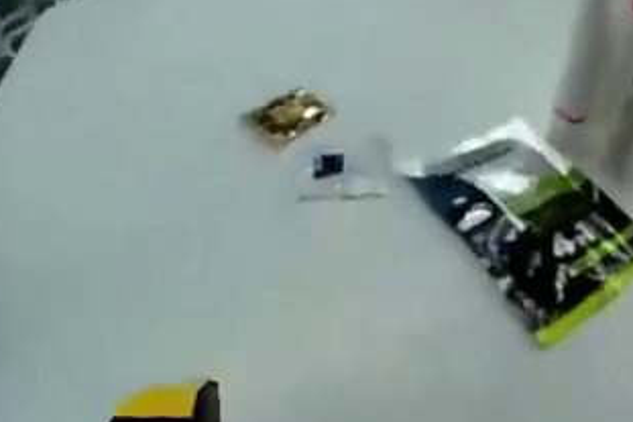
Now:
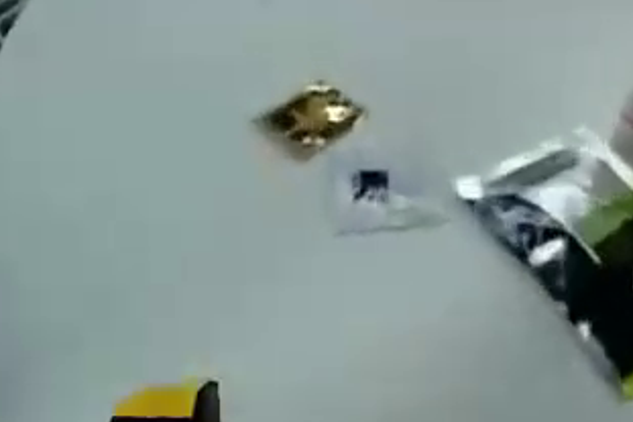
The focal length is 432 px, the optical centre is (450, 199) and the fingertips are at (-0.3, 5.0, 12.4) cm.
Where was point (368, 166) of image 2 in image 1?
[328, 151]
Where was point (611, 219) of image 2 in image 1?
[539, 195]
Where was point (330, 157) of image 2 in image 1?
[299, 147]
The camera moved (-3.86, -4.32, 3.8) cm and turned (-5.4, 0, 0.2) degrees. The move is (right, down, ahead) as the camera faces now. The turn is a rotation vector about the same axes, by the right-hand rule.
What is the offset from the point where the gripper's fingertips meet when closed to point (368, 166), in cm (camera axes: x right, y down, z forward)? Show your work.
In image 1: (328, 151)
Lens distortion: small
Corrected for the turn = (328, 151) rotated by (5.4, 0, -0.2) degrees = (326, 110)
Disparity in y = 110 - 166 = -56 px
Pixels from centre = 110 - 199 = -89 px
Depth = (focal length · move down - pixels from centre · move ahead) / disparity = (432 · (-4.32) - (-89) · 3.8) / (-56) = (-1866.24 - (-338.2)) / (-56) = -1528.04 / (-56) = 27.3 cm
Right of the camera = (x - centre x) · depth / focal length = (368 - 450) · 27.3 / 432 = -5.2 cm
Down from the camera = (y - centre y) · depth / focal length = (166 - 199) · 27.3 / 432 = -2.1 cm
Offset = (right, down, depth) - fingertips = (-5.2, -2.1, 27.3) - (-0.3, 5.0, 12.4) = (-4.9, -7.1, 14.9) cm
Is that point where the fingertips would close? no
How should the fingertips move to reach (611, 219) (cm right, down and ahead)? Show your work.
In image 1: (539, 195)
Lens distortion: too large to triangulate
Depth by eye ≈ 26.0 cm
Right of the camera ≈ 10.2 cm
Down from the camera ≈ 1.2 cm
Offset = (right, down, depth) - fingertips = (10.2, 1.2, 26.0) - (-0.3, 5.0, 12.4) = (10.5, -3.8, 13.6) cm
Is that point where the fingertips would close? no
